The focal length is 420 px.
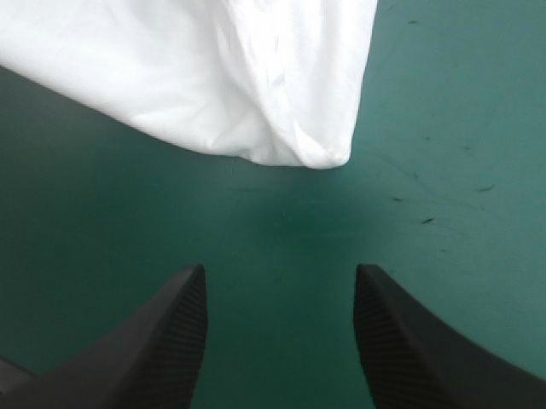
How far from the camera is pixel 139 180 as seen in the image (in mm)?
240

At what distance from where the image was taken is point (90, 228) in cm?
24.5

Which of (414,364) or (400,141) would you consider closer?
(414,364)

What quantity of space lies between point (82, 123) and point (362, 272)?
7.60 inches

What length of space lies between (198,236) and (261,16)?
121 mm

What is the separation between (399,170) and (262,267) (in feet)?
0.302

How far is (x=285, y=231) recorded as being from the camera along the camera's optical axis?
0.768 feet

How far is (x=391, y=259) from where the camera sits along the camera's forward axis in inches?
9.03

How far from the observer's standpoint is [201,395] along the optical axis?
24.6 cm

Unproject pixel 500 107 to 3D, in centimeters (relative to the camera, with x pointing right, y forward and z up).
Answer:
(11.7, 21.8, 4.0)

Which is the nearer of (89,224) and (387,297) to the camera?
(387,297)

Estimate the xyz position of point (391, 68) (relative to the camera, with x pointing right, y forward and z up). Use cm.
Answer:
(6.2, 22.2, 6.1)

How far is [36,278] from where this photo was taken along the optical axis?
251mm

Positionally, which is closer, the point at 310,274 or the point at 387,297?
the point at 387,297

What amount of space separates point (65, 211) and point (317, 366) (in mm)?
169

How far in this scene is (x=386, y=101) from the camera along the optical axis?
223 millimetres

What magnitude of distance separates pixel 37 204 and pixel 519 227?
0.873 ft

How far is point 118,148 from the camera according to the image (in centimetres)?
24.0

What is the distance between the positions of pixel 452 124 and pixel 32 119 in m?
0.232

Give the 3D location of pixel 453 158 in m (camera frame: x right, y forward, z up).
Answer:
(0.095, 0.222, 0.014)

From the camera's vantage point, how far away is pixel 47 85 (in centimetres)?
23.3
